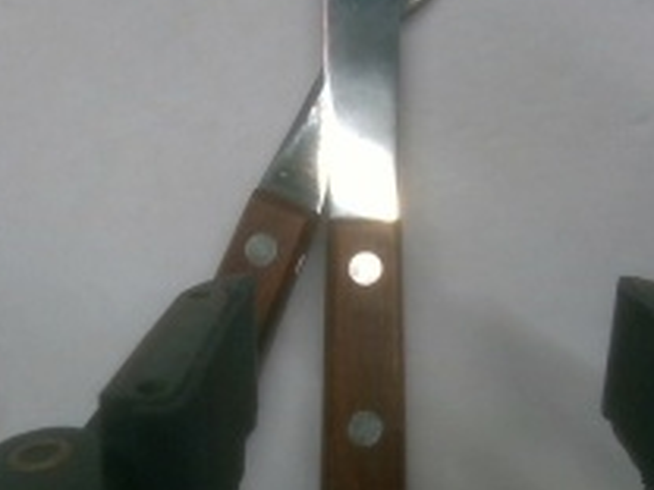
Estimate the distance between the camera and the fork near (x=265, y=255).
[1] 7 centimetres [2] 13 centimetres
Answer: [2]
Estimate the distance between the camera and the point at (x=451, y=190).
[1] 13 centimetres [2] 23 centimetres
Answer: [1]
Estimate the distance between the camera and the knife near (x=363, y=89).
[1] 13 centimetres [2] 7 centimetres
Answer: [1]
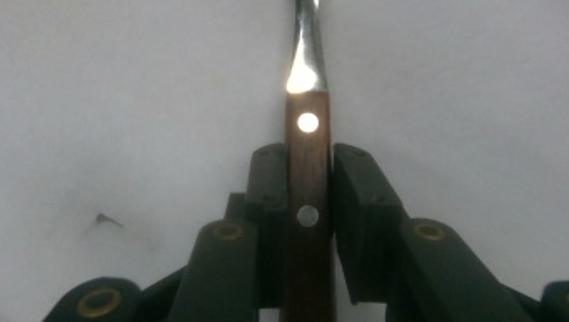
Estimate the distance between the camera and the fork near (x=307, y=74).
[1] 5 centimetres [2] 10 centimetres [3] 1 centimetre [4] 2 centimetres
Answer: [2]
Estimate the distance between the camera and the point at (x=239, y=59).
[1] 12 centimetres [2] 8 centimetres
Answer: [1]
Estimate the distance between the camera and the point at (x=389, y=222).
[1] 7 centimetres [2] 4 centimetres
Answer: [1]
